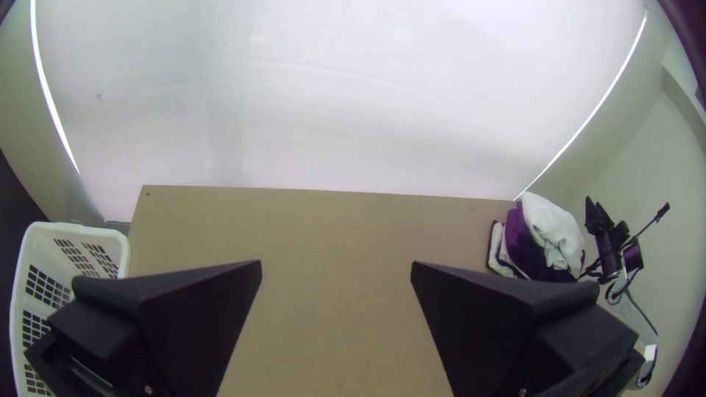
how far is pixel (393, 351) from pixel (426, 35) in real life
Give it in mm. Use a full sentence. From pixel (426, 35) to pixel (393, 351) it is 666 mm.
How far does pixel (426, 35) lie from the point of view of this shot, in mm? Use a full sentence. Along the camera's viewing axis, pixel (426, 35) is 454 mm out.
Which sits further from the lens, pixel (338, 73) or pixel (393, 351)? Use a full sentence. Out of pixel (393, 351) and pixel (338, 73), the one further from the camera is pixel (338, 73).
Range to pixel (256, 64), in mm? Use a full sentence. The estimated depth of pixel (256, 64) from the camera is 459 mm.
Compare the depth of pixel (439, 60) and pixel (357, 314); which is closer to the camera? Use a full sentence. In the depth comparison of pixel (439, 60) and pixel (357, 314), the closer one is pixel (357, 314).
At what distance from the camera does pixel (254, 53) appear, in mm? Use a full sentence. Pixel (254, 53) lies at roughly 438 mm from the camera.
